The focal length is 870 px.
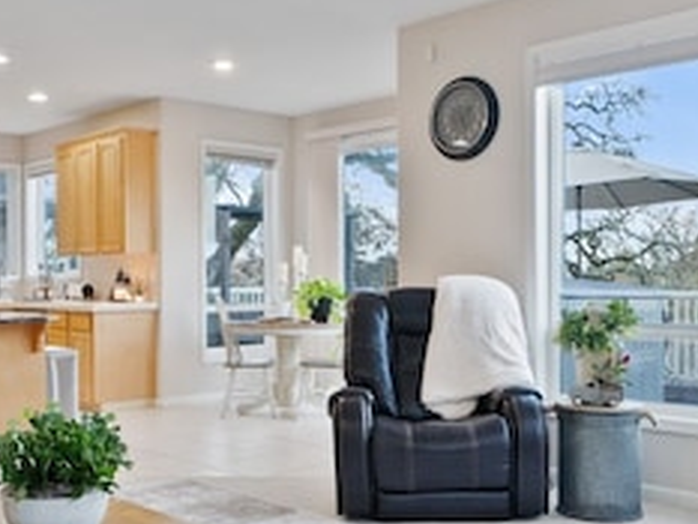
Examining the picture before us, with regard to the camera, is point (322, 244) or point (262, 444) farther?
point (322, 244)

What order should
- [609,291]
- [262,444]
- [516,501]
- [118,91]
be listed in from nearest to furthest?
[516,501] → [609,291] → [262,444] → [118,91]

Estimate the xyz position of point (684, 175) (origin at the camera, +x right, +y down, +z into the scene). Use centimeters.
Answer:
(167, -43, 453)

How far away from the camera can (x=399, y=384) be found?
4546mm

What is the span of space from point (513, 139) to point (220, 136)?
3.51 meters

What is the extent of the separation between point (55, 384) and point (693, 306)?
183 inches

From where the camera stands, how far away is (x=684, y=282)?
449cm

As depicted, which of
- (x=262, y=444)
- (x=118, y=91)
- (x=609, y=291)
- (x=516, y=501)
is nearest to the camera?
(x=516, y=501)

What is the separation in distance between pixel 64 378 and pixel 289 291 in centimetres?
207

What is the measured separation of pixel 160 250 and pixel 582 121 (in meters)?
3.91

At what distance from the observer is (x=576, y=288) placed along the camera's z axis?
4847 mm

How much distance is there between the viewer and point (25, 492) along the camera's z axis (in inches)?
79.4

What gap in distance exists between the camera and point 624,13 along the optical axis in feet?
14.8

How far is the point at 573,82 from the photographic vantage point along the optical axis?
482cm

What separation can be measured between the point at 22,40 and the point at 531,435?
159 inches

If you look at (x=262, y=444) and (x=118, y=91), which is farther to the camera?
(x=118, y=91)

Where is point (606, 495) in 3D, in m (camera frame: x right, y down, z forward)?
(1.16, 1.07, 4.04)

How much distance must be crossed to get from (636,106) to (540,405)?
1.71 meters

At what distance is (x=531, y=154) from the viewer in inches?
191

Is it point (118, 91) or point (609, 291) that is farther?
point (118, 91)

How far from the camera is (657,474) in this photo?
173 inches

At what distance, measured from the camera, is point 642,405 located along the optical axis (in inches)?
178

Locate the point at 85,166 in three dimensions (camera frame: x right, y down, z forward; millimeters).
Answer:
(-2449, -874, 7893)
